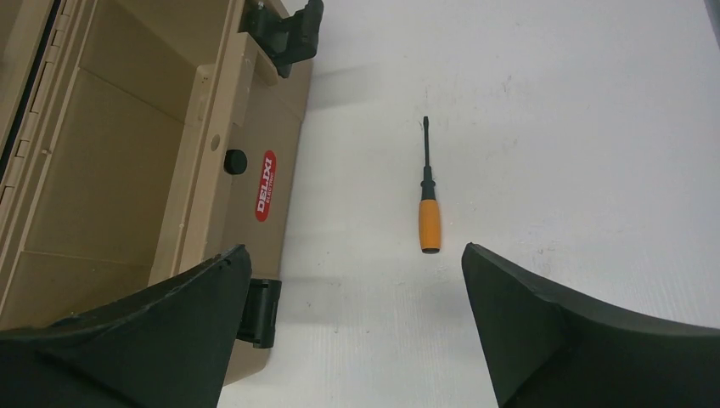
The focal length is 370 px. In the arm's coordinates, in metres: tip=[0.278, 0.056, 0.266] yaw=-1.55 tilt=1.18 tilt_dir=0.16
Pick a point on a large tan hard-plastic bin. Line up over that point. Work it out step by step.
Large tan hard-plastic bin: at (285, 118)
Going straight down, the gripper lands at: (435, 288)
Error right in the image ≈ -0.156 m
Error up in the image ≈ 0.194 m
Image right, in the arm's axes = (cos(yaw), sin(yaw)) = (cos(-1.55), sin(-1.55)) = (0.021, -1.000)
Image up, in the arm's axes = (-sin(yaw), cos(yaw)) = (1.000, 0.021)
Move = error right * image right + error up * image up = -0.156 * (0.021, -1.000) + 0.194 * (1.000, 0.021) = (0.191, 0.160) m
Goal = tip + move = (0.278, 0.056) + (0.191, 0.160) = (0.469, 0.216) m
Length of the move = sqrt(0.191^2 + 0.160^2) = 0.249 m
Lined up before the move (within 0.02 m)? 0.249 >= 0.02, so no
